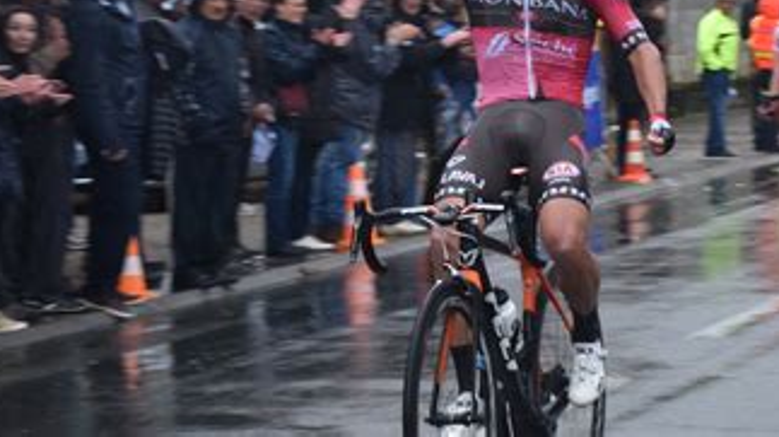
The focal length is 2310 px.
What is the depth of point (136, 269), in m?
13.562
